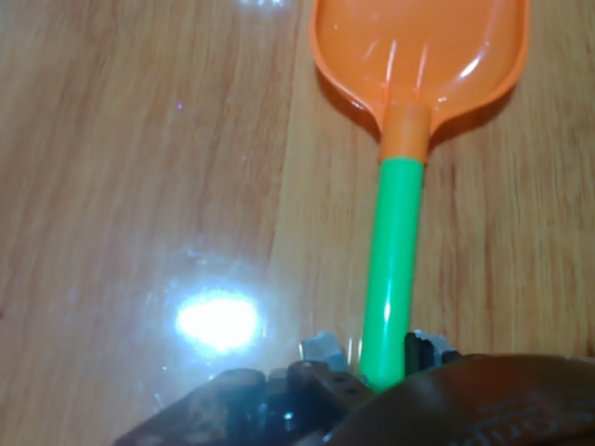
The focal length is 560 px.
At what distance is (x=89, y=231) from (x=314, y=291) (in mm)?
112

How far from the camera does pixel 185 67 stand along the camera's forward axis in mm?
293

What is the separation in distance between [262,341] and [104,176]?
113mm

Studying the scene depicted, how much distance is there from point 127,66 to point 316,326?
16.6 cm

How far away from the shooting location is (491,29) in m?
0.28

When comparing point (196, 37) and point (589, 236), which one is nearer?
point (589, 236)

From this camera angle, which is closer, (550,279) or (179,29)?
(550,279)

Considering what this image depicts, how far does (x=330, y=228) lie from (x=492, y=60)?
11.5 cm

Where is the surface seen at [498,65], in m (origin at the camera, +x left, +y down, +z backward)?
(-0.098, -0.077, -0.278)

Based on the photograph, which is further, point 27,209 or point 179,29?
point 179,29

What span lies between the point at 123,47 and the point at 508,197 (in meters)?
0.21

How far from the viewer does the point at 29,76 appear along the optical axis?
0.952ft

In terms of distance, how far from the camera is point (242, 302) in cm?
26.1

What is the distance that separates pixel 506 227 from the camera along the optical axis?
0.892ft

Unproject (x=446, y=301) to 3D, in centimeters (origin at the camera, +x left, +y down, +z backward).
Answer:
(-6.9, 3.6, -26.2)

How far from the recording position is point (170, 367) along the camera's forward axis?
25.2 centimetres

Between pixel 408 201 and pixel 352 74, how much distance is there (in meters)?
0.07

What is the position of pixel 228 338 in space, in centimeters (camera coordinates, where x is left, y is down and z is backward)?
(3.2, 5.3, -25.6)

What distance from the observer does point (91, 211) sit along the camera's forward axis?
27.1 cm

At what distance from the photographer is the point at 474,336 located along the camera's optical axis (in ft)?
0.85

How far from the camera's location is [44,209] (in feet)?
0.89
